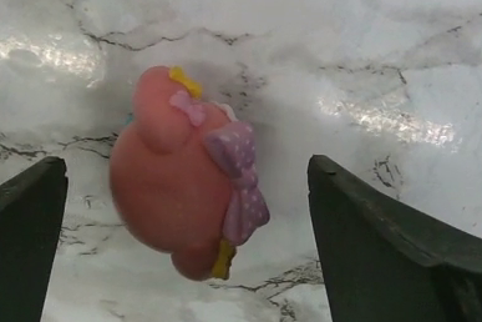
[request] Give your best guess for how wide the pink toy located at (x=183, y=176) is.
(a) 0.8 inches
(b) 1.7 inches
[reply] (b) 1.7 inches
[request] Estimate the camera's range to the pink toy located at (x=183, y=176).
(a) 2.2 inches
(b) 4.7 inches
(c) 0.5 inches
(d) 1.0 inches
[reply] (b) 4.7 inches
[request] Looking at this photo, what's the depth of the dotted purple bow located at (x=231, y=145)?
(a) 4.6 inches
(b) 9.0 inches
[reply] (a) 4.6 inches
